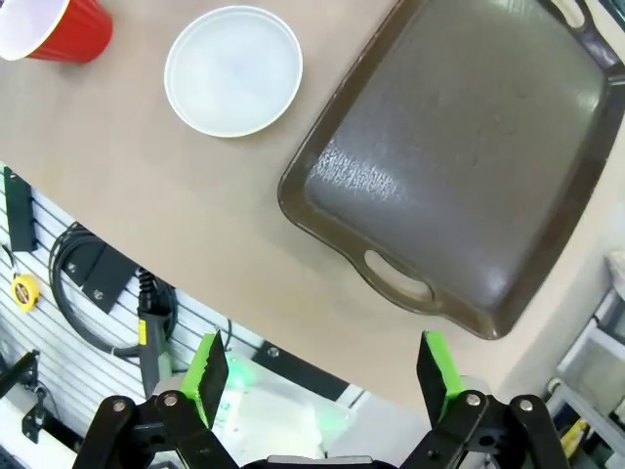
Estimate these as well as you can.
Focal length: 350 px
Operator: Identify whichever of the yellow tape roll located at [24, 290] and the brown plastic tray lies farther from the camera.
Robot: The yellow tape roll, it's more distant.
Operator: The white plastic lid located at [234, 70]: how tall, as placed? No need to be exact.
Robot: Its top is 0.04 m up.
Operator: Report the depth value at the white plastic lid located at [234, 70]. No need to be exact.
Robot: The depth is 0.29 m.
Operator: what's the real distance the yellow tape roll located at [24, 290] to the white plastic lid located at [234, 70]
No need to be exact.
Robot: Just about 0.53 m.
